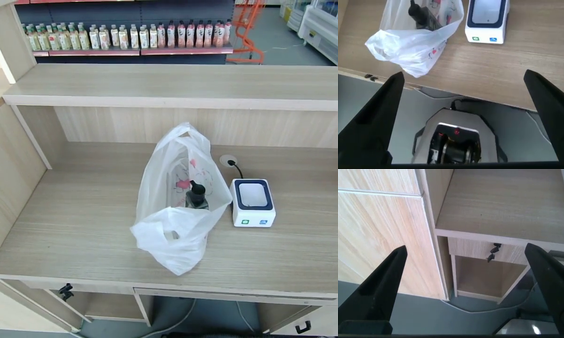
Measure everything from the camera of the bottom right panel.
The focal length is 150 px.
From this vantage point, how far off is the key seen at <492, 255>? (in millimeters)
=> 432 mm.
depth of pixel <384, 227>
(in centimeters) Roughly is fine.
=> 41 cm.
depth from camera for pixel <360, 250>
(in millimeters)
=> 532 mm.
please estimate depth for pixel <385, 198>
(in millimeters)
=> 322 mm.
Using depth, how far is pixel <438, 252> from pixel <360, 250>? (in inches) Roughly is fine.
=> 11 in.
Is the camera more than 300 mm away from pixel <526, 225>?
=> Yes.
